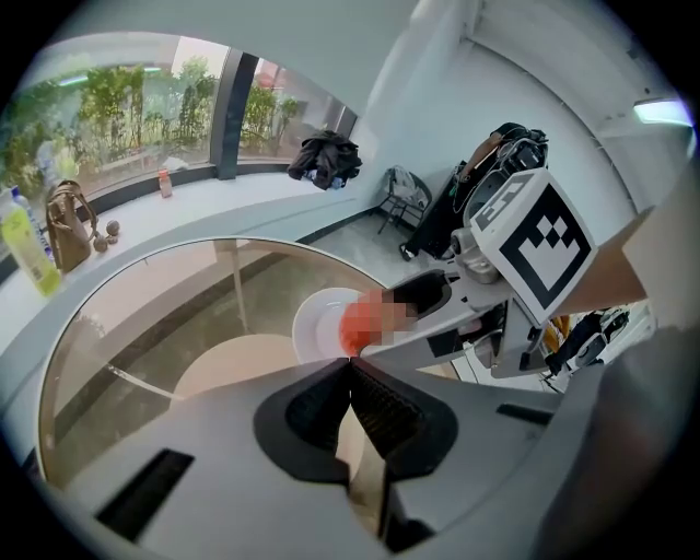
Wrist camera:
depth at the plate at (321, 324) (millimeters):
210
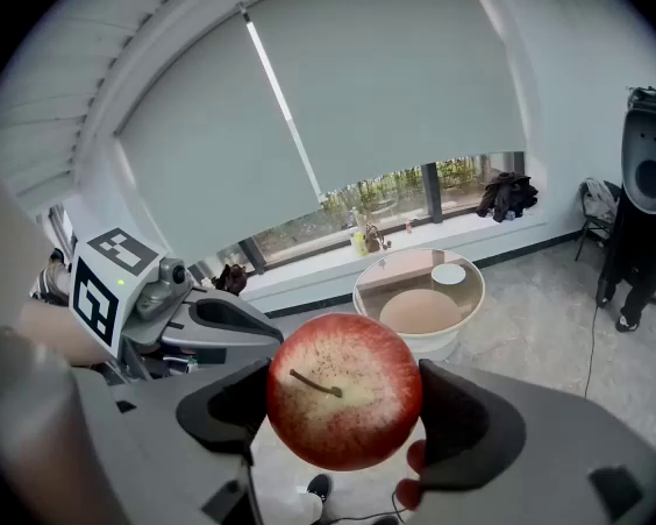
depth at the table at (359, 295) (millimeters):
902
